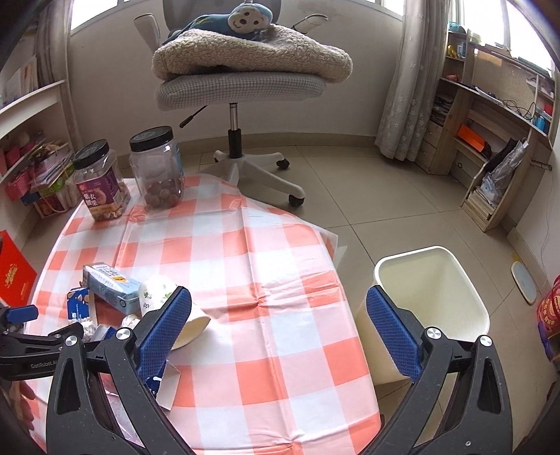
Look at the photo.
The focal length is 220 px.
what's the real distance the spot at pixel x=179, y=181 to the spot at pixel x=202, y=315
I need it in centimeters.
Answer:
The distance is about 31.2 cm.
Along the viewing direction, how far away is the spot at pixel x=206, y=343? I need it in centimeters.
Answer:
Depth: 23.7 cm.
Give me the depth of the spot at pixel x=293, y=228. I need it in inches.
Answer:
The depth is 15.7 in.
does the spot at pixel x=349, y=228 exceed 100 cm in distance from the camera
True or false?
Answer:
False
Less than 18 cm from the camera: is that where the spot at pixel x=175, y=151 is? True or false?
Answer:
False
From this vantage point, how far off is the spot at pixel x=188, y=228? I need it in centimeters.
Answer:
Approximately 38.2 cm.
